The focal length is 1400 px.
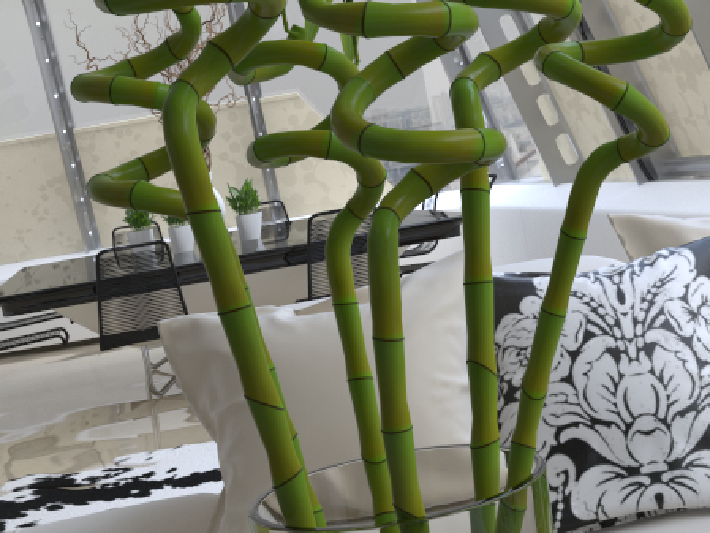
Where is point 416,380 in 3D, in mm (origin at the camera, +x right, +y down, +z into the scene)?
(102, 186, 2338)

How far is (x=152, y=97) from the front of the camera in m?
0.99

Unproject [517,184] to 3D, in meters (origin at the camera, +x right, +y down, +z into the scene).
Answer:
(1.22, -0.62, 10.50)

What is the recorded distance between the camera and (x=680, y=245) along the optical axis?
2.61 meters

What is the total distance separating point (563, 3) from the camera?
95 centimetres

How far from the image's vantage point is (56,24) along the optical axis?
11046mm

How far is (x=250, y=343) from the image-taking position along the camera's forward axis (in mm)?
888

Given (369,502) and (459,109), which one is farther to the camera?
(369,502)

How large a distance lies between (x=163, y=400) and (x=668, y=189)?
2.95 m

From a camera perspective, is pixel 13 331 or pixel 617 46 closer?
pixel 617 46

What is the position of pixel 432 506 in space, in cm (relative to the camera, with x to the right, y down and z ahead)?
(6, 18, 105)

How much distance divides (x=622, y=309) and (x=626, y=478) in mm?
294

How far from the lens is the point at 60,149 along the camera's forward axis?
11.1 metres

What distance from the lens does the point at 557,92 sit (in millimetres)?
9223

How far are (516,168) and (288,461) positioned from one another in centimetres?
1049

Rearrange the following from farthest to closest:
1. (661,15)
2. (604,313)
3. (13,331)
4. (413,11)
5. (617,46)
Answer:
(13,331) > (604,313) > (617,46) > (661,15) > (413,11)

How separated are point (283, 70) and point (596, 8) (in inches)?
270

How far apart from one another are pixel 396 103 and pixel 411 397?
904 centimetres

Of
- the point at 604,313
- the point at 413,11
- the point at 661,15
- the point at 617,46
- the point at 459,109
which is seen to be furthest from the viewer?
the point at 604,313

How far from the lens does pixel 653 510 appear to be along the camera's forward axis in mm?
2340

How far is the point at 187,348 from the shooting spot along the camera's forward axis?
2.55 m

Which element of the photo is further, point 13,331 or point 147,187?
point 13,331

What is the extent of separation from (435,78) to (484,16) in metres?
1.89
